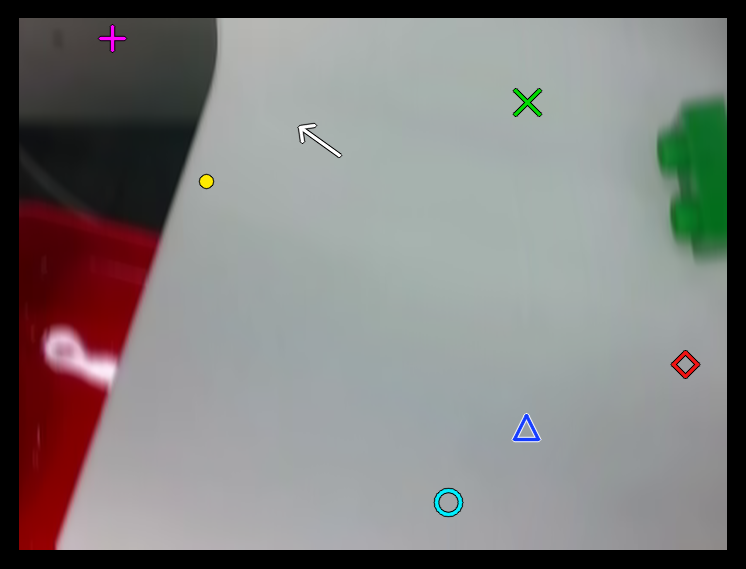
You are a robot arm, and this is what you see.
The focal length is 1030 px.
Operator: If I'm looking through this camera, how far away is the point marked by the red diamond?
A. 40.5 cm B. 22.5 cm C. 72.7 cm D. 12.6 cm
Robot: B
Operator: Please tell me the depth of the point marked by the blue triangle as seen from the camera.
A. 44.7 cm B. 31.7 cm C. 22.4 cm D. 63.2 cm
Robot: C
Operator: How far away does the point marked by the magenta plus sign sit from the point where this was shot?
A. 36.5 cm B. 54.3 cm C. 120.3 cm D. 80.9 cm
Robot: D
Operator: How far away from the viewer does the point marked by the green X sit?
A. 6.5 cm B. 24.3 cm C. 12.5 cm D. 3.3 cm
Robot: B
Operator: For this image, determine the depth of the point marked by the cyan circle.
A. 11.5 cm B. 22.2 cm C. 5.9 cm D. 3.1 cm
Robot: B
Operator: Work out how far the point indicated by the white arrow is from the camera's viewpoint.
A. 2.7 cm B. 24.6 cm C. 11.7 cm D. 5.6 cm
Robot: B
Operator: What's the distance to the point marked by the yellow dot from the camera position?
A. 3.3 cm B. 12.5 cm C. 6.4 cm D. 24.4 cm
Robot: D
